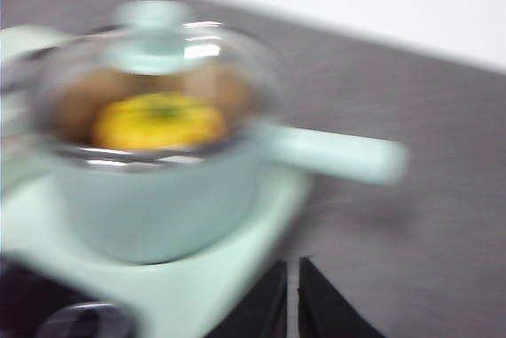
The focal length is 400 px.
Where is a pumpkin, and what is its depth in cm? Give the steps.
Pixel: (160, 121)
Opposite edges: (97, 120), (222, 120)
Size in pixels = 222 − 97 = 125 px
Real size ≈ 9.2 cm
Distance = focal length × real size / size in pixels = 400 × 9.2 / 125 = 29.4 cm
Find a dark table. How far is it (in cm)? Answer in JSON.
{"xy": [462, 232], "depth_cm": 37.6}
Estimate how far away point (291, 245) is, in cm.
34.7
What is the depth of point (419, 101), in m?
0.538
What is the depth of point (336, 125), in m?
0.484
